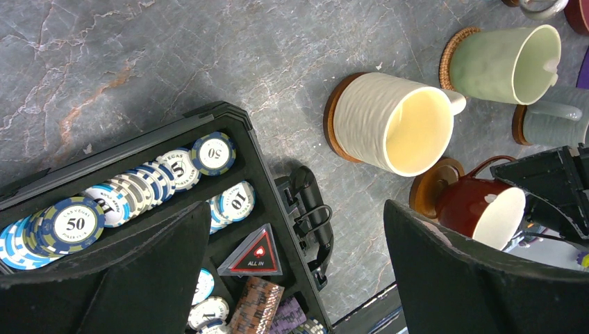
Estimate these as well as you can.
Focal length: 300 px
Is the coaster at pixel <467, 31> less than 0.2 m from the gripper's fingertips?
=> Nope
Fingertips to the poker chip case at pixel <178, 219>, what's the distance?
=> 0.056 m
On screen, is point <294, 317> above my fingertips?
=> Nope
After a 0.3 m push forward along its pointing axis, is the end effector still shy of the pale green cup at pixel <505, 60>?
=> Nope
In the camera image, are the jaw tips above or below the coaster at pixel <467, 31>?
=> Below
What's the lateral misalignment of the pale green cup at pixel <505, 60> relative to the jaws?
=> 0.233 m to the right
